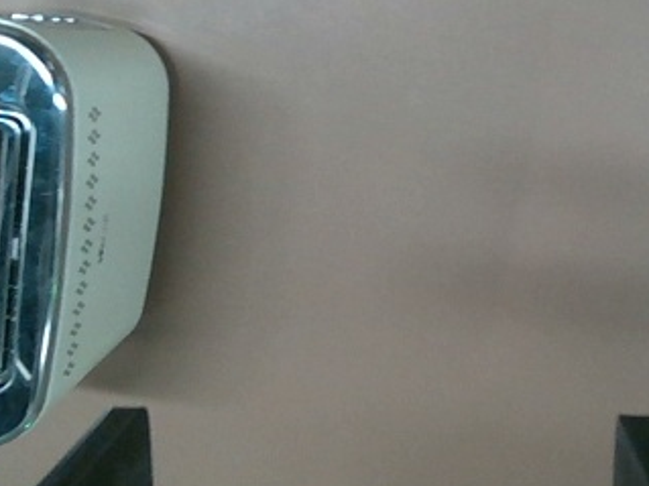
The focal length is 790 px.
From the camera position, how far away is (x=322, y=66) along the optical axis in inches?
23.30

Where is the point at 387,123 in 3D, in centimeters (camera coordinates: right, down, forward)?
(4.8, -9.1, 59.5)

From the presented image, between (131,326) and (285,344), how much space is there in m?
0.118

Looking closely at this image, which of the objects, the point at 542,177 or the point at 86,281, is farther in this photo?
the point at 542,177

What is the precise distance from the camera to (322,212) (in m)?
0.620

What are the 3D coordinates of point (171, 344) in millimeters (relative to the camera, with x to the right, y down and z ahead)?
(-119, 80, 665)

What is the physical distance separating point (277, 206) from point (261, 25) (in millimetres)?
139

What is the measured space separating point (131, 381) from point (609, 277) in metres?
0.392

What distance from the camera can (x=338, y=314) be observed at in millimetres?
639

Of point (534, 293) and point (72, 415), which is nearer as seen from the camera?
point (534, 293)

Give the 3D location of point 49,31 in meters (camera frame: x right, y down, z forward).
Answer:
(-0.157, -0.123, 0.469)

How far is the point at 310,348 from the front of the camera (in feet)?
2.131

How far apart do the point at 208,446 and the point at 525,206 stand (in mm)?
325

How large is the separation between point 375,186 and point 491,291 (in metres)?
0.123

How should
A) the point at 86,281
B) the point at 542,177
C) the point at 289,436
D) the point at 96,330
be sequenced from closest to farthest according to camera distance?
the point at 86,281
the point at 96,330
the point at 542,177
the point at 289,436

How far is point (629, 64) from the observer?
1.828ft

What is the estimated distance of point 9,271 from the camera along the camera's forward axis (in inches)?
18.70

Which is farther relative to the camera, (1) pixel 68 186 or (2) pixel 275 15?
(2) pixel 275 15

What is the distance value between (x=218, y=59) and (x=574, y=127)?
27.5 centimetres

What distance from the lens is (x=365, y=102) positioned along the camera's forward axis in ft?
1.949

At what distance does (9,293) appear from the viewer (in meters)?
0.479

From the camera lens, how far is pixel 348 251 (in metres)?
0.624

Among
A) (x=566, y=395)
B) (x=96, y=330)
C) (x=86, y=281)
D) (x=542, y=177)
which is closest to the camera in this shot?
(x=86, y=281)
